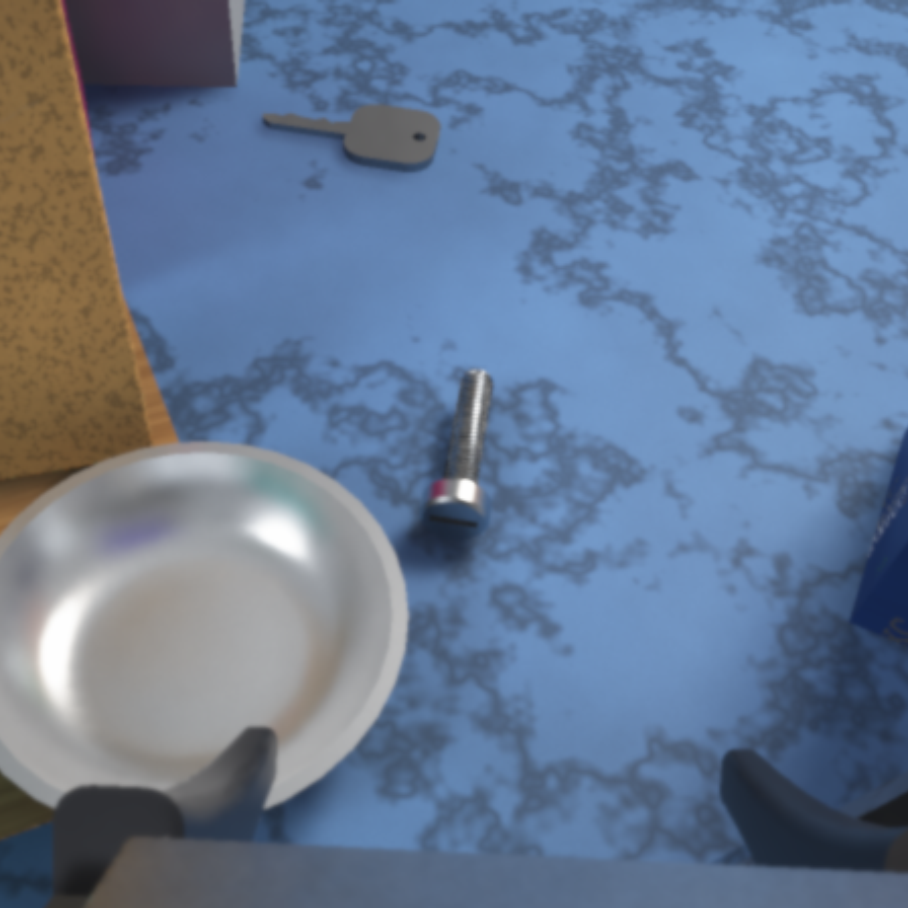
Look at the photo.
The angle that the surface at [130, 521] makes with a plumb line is 47 deg.
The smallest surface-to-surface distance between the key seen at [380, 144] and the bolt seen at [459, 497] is 9cm.
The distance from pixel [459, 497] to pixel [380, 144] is 14cm.
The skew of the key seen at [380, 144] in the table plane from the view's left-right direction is 9 deg.
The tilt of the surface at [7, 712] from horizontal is 55 deg.
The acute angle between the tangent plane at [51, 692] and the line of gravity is 55 deg.
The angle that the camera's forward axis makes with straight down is 39 deg.
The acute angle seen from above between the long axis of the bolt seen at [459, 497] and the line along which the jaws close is 84 deg.
